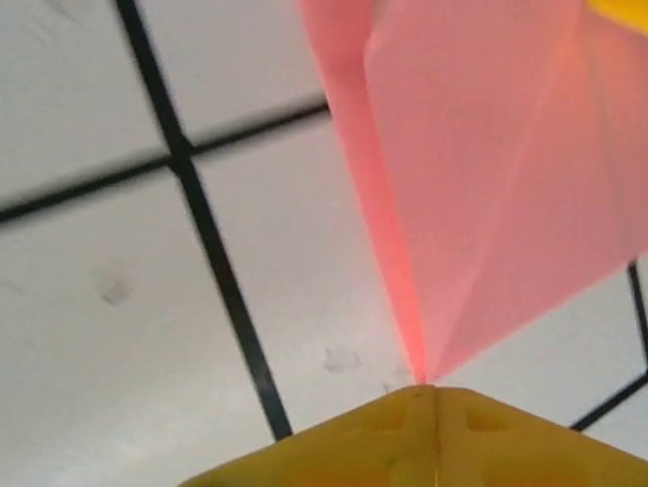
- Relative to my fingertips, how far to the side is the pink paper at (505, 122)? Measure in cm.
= right by 1.7
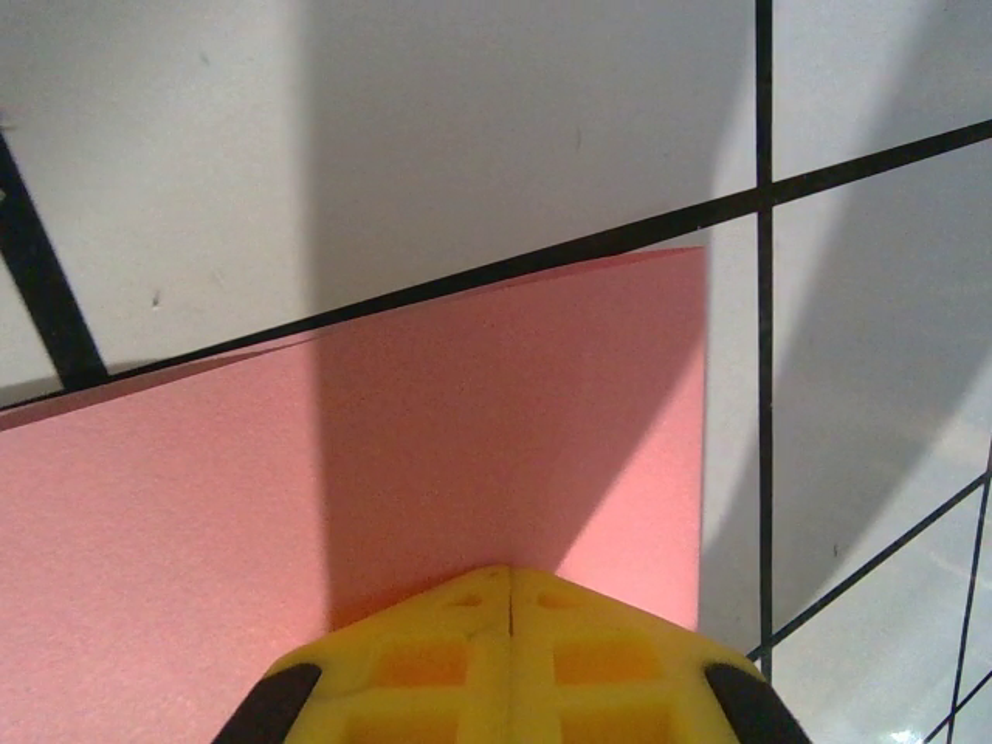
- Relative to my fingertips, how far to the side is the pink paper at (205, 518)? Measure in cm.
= left by 3.3
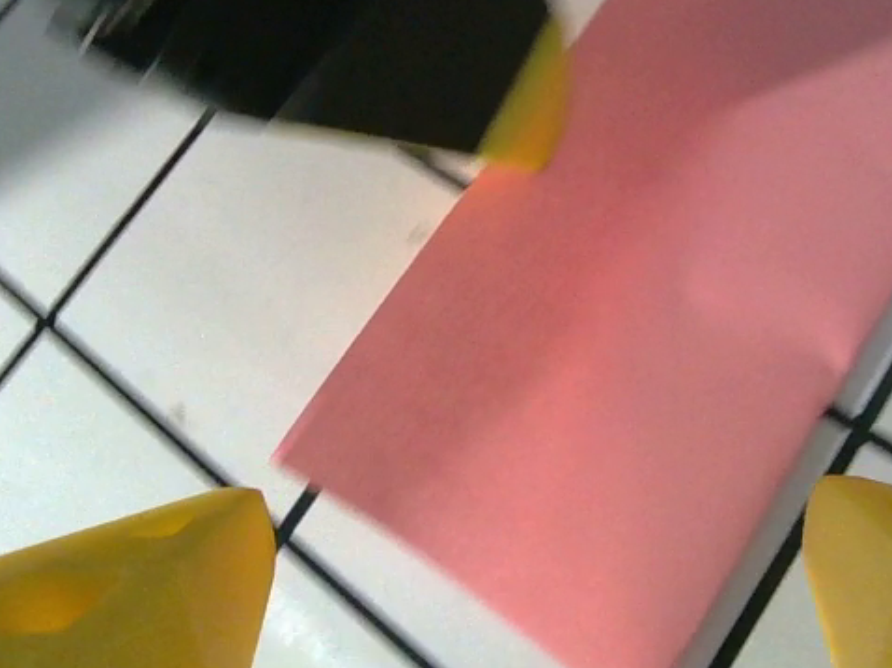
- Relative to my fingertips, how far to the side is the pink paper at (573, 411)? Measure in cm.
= right by 1.2
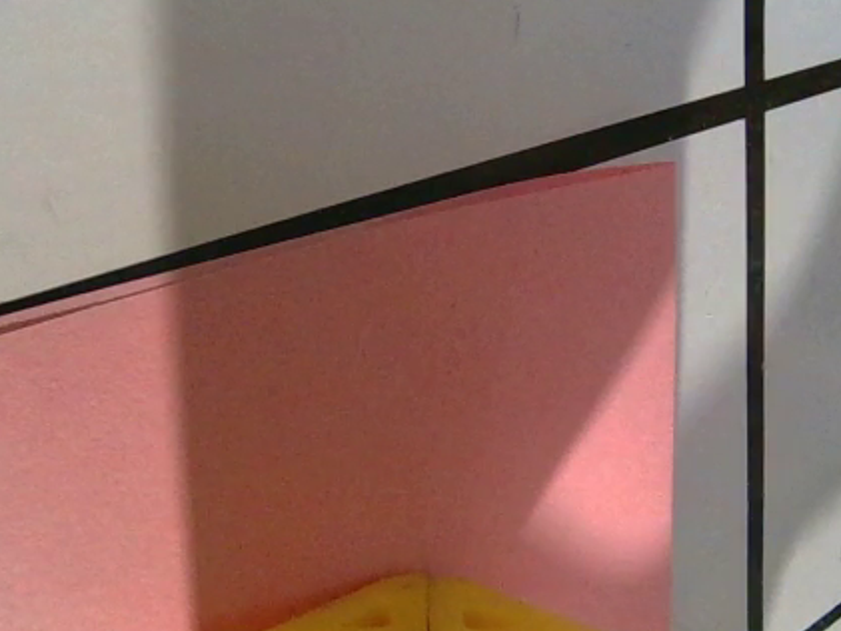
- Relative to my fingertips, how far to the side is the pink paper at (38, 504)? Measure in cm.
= left by 3.3
